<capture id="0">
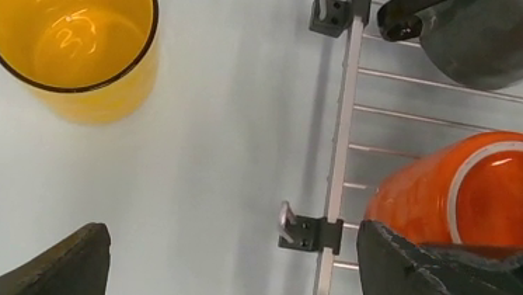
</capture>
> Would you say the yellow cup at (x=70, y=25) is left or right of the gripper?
It's left for the yellow cup at (x=70, y=25).
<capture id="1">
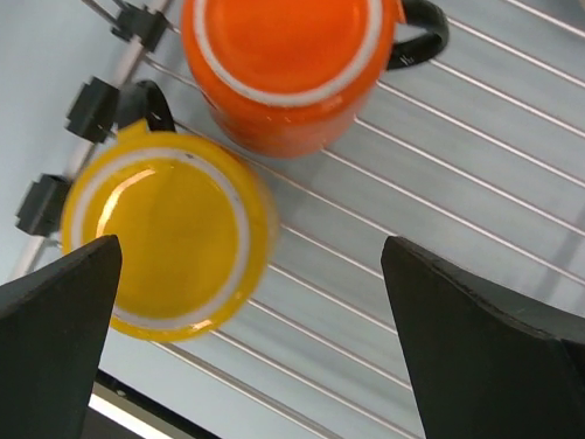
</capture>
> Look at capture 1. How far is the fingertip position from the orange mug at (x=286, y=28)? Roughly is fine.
About 8 cm.
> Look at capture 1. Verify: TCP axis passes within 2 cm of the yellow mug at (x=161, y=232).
no
